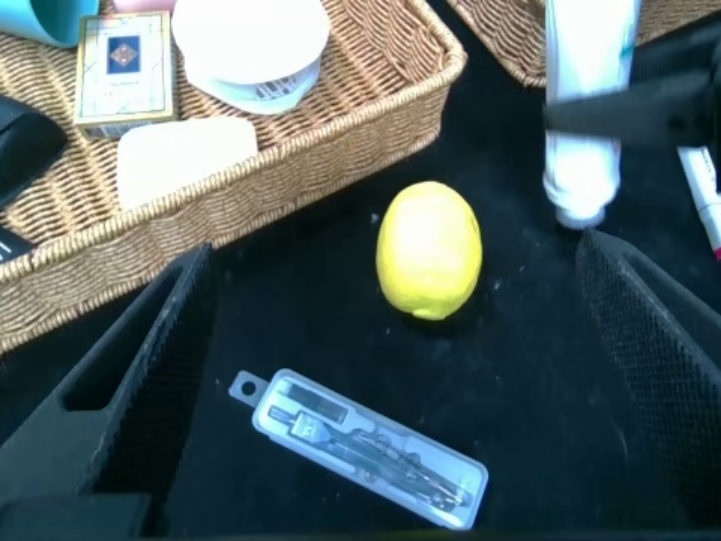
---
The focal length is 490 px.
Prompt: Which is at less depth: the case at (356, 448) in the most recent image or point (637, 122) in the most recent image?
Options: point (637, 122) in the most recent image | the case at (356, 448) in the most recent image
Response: point (637, 122) in the most recent image

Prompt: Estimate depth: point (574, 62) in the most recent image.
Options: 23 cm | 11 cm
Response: 23 cm

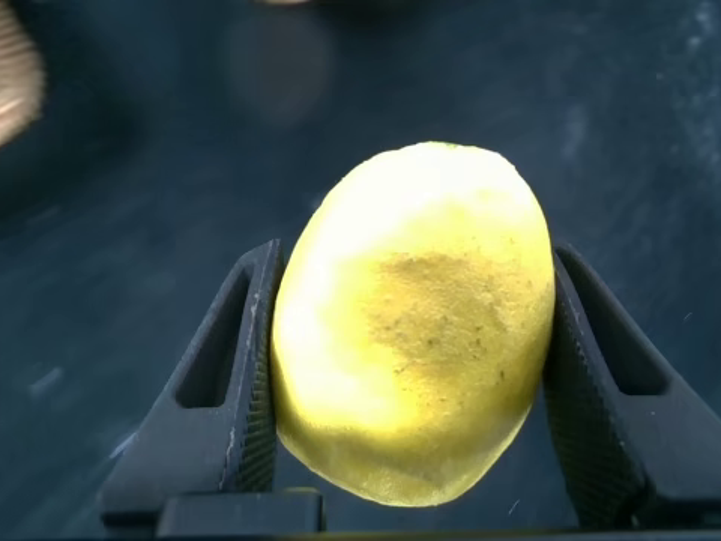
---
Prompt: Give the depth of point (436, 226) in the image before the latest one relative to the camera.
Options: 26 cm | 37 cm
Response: 26 cm

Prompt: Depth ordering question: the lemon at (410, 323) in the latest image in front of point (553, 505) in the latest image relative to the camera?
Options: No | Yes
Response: Yes

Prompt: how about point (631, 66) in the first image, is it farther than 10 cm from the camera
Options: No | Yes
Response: Yes

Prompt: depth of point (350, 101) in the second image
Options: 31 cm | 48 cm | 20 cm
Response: 20 cm

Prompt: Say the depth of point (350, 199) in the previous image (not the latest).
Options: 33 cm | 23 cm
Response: 33 cm

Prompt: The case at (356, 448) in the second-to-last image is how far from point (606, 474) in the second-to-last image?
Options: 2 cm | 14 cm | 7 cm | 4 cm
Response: 14 cm

